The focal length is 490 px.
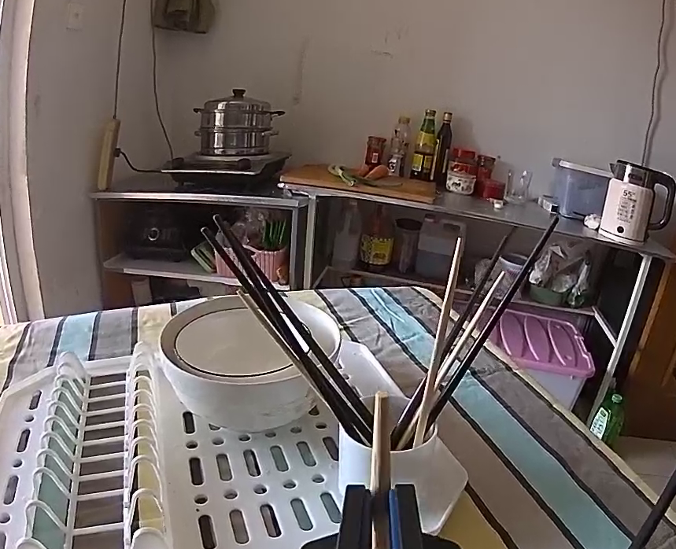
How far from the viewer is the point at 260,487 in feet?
1.097

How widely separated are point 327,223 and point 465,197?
45.9 cm

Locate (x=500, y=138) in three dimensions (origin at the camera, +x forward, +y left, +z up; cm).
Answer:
(163.2, -56.6, 50.8)

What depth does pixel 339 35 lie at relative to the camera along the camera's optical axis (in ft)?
5.371

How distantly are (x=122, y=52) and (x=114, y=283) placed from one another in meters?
0.823

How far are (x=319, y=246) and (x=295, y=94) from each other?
62.6 cm

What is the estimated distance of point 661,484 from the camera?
1255mm

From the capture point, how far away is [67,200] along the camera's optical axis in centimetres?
133.6

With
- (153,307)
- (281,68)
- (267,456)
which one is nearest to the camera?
(267,456)

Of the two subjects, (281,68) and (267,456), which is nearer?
(267,456)

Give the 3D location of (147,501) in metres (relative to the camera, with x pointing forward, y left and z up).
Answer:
(0.289, 0.136, -0.149)

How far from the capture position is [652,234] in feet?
4.247

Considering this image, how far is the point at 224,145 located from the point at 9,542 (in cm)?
139.6

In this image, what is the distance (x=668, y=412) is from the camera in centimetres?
144.2

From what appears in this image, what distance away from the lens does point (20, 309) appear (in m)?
1.280

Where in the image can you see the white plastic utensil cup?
(389,457)

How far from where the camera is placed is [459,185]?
61.48 inches

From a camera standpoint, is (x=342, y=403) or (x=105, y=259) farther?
(x=105, y=259)
